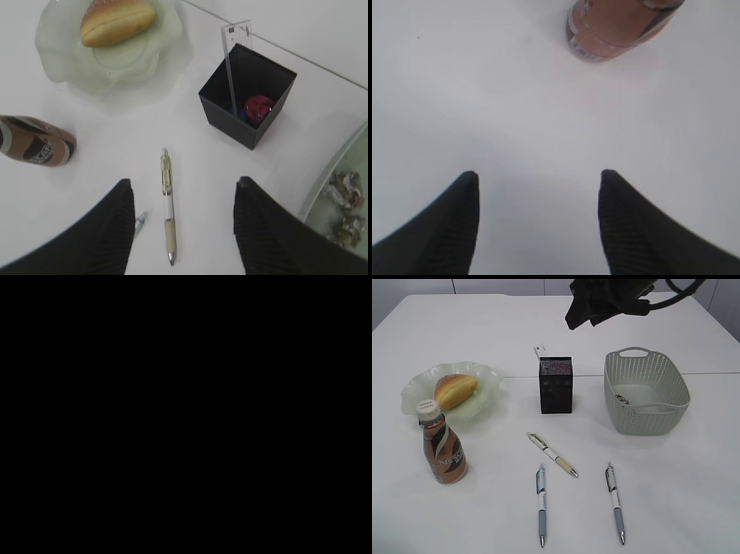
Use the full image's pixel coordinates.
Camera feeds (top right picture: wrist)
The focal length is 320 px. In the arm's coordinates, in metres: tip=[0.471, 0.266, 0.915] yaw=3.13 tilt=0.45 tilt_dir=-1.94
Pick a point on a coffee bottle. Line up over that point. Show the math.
Coffee bottle: pixel (618, 14)
Where the gripper would land: (507, 157)
Offset right in the image ≈ 0.057 m
Offset up in the image ≈ 0.094 m
Image right, in the arm's axes = (cos(yaw), sin(yaw)) = (cos(3.13), sin(3.13)) = (-1.000, 0.012)
Image up, in the arm's axes = (-sin(yaw), cos(yaw)) = (-0.012, -1.000)
Move = offset right × image right + offset up × image up = 0.057 × (-1.000, 0.012) + 0.094 × (-0.012, -1.000) = (-0.058, -0.093) m
Goal = tip + move = (0.471, 0.266) + (-0.058, -0.093) = (0.413, 0.173) m
Distance to move = √((-0.058)² + (-0.093)²) = 0.110 m
Already lined up (within 0.02 m)? 0.110 ≥ 0.02, so no
